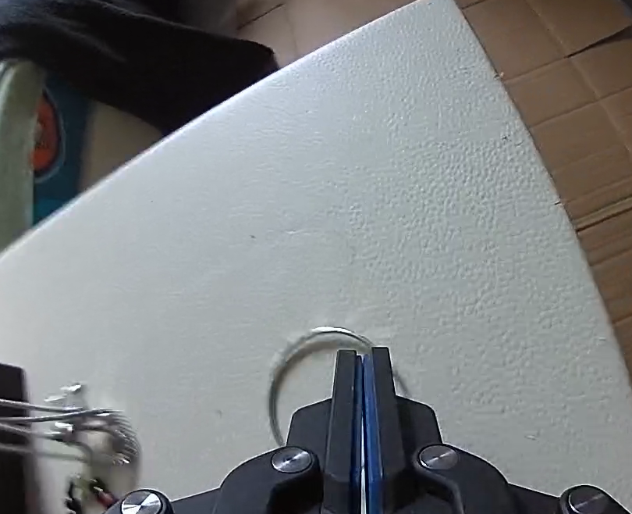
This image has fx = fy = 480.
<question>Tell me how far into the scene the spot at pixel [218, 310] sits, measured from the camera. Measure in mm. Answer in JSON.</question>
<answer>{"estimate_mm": 188}</answer>
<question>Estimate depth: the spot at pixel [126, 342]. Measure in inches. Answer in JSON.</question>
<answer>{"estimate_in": 8.3}</answer>
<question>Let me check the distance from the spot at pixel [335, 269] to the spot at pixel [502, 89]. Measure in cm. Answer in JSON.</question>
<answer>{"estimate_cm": 8.7}</answer>
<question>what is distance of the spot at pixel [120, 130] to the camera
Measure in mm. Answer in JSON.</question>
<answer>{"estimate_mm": 679}</answer>
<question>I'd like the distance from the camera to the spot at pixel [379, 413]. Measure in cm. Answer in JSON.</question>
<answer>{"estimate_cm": 9.5}</answer>
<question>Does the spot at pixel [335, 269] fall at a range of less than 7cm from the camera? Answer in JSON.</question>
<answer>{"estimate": false}</answer>
